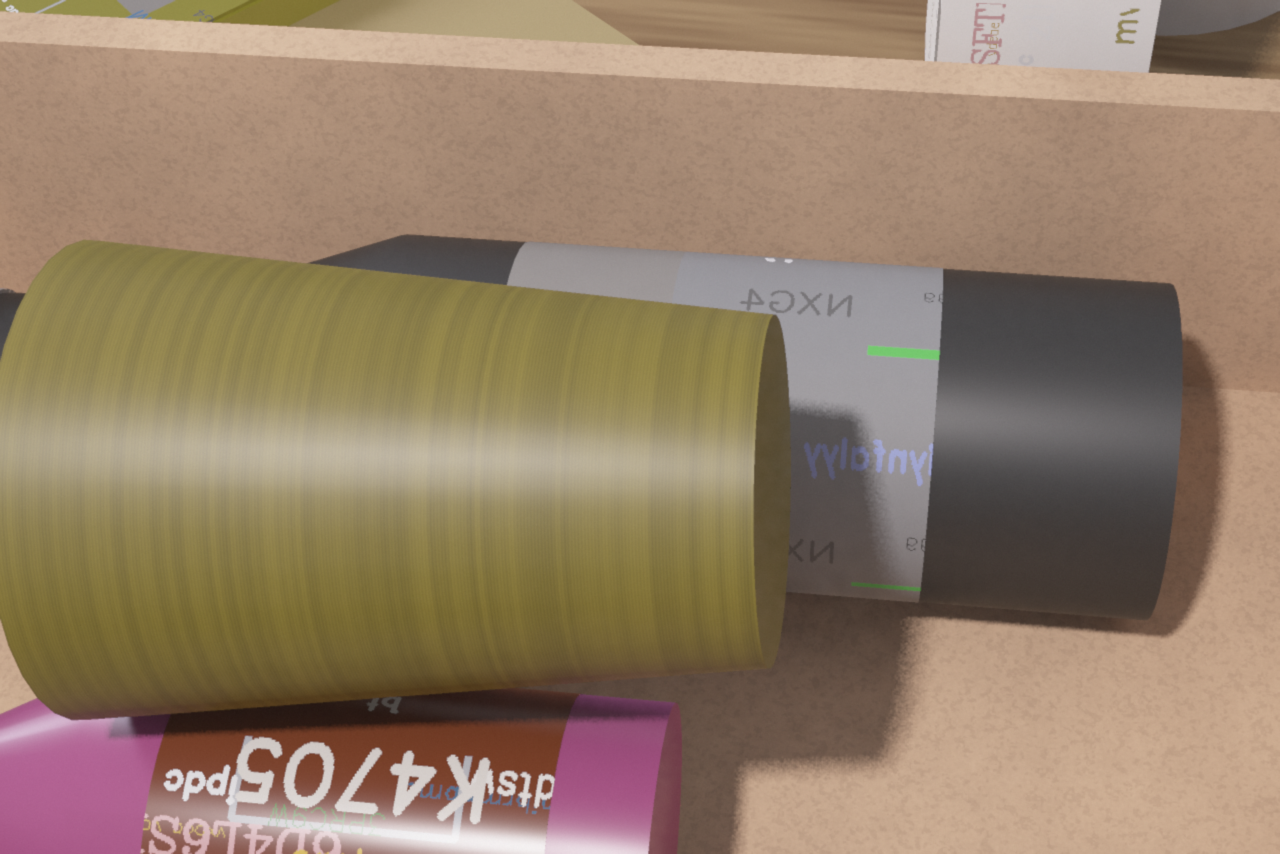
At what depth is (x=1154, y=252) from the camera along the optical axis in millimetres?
411

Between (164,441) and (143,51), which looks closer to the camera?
(164,441)

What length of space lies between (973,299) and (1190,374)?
82 millimetres

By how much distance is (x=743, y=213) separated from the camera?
417 mm

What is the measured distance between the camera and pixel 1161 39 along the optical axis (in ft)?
1.69

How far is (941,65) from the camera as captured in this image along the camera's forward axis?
0.39 meters

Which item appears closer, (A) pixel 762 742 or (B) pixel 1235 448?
(A) pixel 762 742

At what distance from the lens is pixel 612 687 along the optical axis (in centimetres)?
39.3

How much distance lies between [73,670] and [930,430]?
145mm

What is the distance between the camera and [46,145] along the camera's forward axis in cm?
42.7

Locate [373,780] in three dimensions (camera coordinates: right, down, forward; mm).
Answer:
(-39, 52, 321)

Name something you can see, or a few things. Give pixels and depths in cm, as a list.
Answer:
- cup (377, 485): 28.3 cm

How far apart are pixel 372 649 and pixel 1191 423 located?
0.663 ft

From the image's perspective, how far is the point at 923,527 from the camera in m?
0.36

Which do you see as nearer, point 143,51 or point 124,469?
point 124,469

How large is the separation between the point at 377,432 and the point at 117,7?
0.27 meters

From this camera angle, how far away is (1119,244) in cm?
41.0

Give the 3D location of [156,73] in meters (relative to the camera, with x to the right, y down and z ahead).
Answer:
(-0.091, -0.067, 0.410)
